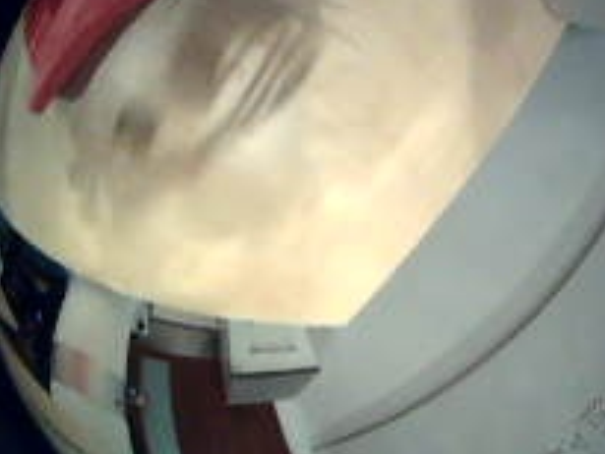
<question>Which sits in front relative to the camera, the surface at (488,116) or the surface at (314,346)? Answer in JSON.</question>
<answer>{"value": "surface at (488,116)"}</answer>
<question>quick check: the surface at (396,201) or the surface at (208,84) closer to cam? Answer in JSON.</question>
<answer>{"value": "surface at (208,84)"}</answer>
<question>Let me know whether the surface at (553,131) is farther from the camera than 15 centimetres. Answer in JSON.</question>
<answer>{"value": true}</answer>
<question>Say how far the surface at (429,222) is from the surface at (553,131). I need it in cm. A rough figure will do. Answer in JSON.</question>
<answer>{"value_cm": 63}</answer>
